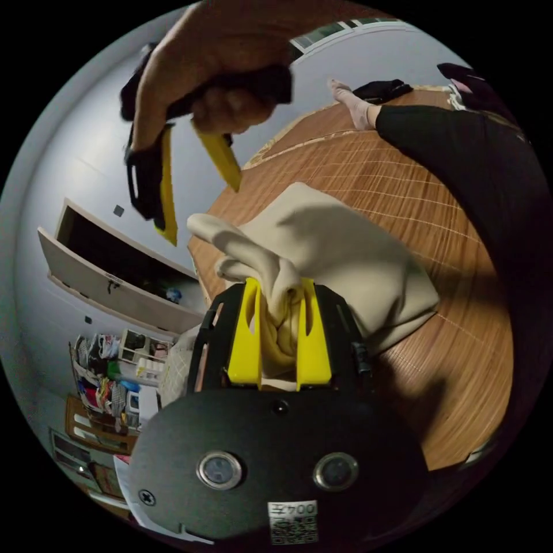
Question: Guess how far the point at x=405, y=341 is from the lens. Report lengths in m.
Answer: Approx. 0.184 metres.

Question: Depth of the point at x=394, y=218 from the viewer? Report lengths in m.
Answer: Approx. 0.273 metres.

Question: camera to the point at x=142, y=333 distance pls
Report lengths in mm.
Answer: Approx. 2123 millimetres.

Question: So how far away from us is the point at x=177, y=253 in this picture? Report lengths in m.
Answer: Approx. 2.038 metres.

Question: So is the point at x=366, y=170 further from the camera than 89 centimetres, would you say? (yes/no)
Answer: No.

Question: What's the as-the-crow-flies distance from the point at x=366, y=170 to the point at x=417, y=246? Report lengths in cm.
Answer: Approx. 30.2 centimetres.

